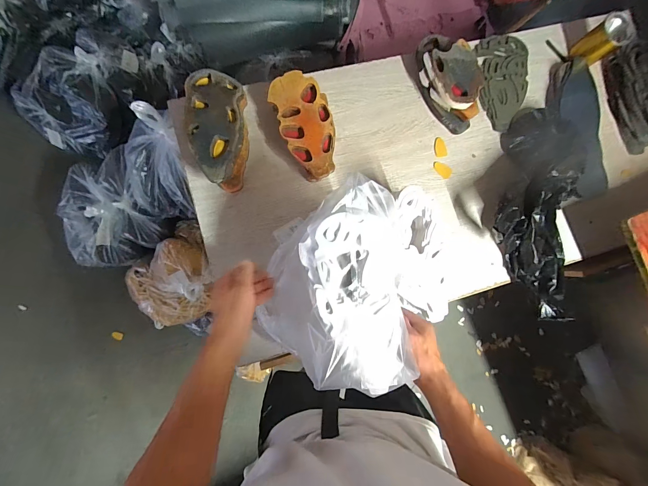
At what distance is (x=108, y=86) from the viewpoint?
3.580ft

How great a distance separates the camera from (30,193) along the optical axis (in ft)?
4.214

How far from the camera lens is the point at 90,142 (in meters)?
1.202

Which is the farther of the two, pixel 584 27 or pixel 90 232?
pixel 90 232

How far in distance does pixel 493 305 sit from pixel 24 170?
2.178m

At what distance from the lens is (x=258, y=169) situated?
0.653 metres

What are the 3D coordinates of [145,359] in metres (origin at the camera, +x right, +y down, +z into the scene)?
(-0.767, 0.501, 1.312)

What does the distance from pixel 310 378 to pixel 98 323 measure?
4.172 ft

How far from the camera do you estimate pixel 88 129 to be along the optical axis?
1.158m

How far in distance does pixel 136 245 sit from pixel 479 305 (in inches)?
59.32

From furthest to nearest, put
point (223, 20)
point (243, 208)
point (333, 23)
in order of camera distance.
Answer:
point (333, 23) > point (223, 20) > point (243, 208)

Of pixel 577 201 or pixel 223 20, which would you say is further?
pixel 223 20

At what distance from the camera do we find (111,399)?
1.292 m

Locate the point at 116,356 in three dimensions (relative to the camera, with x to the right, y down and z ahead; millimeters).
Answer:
(-882, 484, 1294)

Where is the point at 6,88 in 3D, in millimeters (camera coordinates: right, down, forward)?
(-1237, -602, 1188)

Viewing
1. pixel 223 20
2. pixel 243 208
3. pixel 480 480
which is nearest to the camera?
pixel 480 480

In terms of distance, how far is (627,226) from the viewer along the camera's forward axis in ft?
2.045

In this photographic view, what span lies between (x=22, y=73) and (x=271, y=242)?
1331 millimetres

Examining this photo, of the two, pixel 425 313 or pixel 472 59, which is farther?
pixel 472 59

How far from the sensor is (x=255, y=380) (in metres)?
1.276

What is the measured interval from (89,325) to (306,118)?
129.0 cm

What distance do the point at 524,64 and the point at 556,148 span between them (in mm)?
248

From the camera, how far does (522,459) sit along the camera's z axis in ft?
4.566
